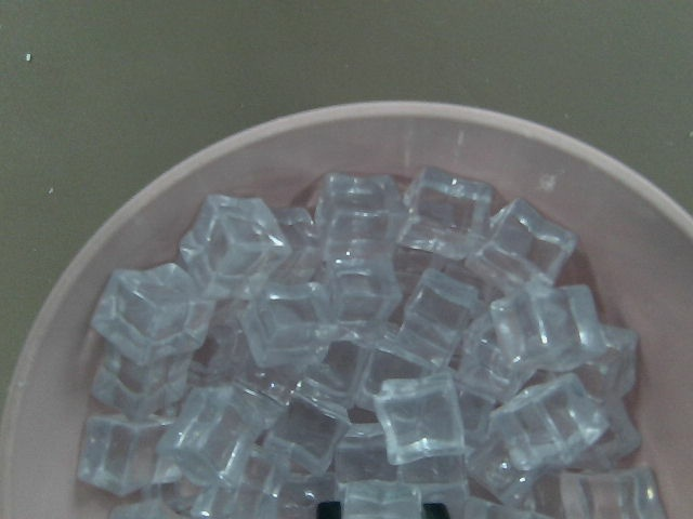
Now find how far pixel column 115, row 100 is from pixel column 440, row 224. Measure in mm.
160 mm
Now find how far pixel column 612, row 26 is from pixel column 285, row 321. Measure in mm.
187 mm
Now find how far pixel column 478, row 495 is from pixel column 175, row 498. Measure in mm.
99 mm
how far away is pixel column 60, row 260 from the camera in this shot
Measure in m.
0.228 m
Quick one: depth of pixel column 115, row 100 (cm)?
22.5 cm
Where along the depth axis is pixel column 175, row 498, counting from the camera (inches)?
6.3 in
